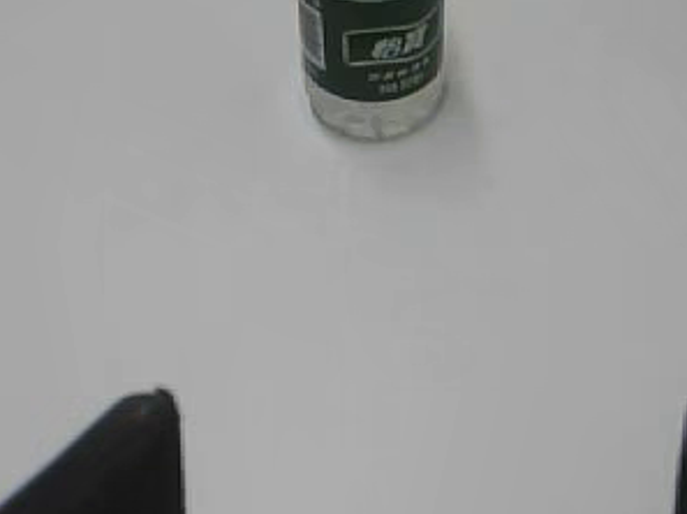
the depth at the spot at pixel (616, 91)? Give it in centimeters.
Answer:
47.6 centimetres
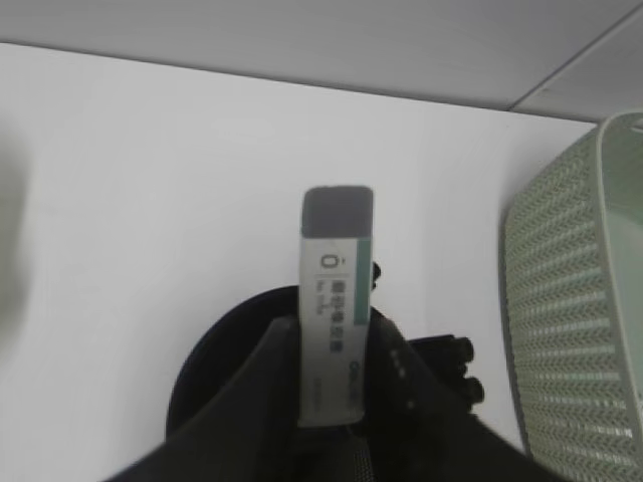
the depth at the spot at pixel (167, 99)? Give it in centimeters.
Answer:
27.4 centimetres
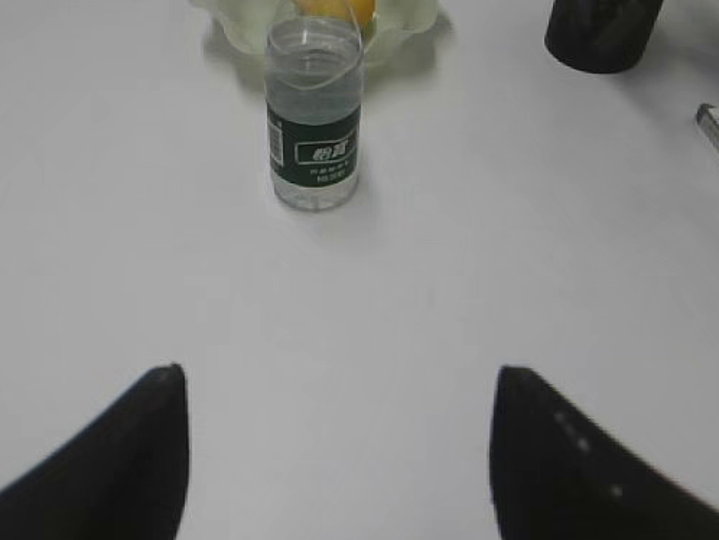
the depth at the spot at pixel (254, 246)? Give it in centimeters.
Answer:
44.7 centimetres
